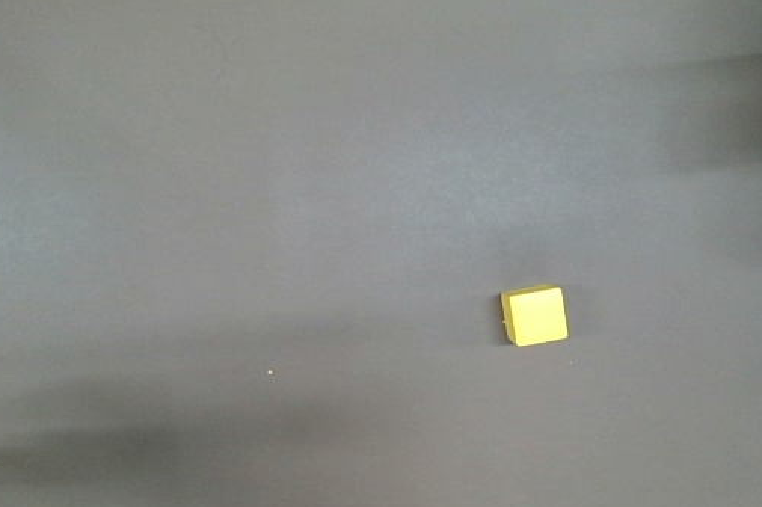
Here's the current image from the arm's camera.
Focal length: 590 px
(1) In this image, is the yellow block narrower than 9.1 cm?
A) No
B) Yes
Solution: B
